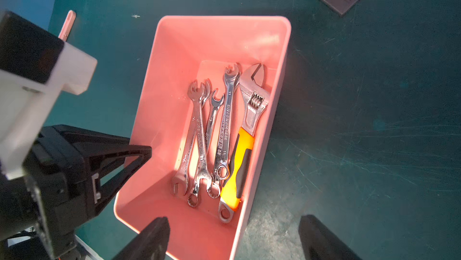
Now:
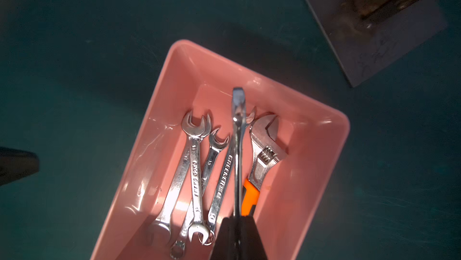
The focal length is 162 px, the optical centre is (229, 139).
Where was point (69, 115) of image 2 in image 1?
[129, 108]
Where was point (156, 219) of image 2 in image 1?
[177, 172]
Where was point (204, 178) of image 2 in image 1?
[207, 134]
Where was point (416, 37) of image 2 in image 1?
out of view
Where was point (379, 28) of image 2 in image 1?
out of view
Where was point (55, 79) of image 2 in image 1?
[123, 89]
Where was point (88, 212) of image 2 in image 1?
hidden
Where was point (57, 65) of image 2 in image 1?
[123, 80]
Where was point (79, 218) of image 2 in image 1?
hidden
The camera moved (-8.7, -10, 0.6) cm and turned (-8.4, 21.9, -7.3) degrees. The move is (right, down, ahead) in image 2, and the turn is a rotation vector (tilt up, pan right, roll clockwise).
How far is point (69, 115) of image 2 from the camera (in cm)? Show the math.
Same point in image 1: (129, 108)
Lens distortion: small
Without the rotation = (129, 108) rotated by (8.4, -21.9, 7.3) degrees = (8, 38)
Disparity in y = 38 - 115 = -77 px
Pixels from centre = 38 - 139 = -101 px
Depth = (focal length * move down - pixels from centre * move ahead) / disparity = (162 * (-10) - (-101) * 0.6) / (-77) = (-1620 - (-60.6)) / (-77) = -1559.4 / (-77) = 20.3 cm
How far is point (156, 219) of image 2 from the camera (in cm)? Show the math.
Same point in image 1: (177, 172)
Lens distortion: small, but non-square pixels can throw off triangulation
Depth by eye: about 21.3 cm
